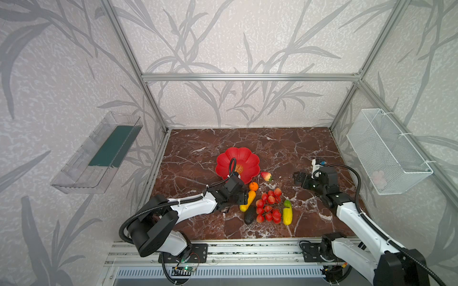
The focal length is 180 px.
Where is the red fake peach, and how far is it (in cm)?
(267, 176), 94.9 cm
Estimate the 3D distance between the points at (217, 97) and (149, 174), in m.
0.62
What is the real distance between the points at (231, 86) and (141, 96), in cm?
51.8
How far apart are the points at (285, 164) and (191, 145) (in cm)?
60.8
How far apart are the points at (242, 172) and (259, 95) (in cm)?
48.1
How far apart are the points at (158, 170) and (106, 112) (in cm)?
41.5
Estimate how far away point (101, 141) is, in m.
0.72
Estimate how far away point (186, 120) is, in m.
1.23
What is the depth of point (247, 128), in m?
1.24
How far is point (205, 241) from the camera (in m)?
0.80
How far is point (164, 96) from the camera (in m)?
1.07
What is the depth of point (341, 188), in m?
0.95
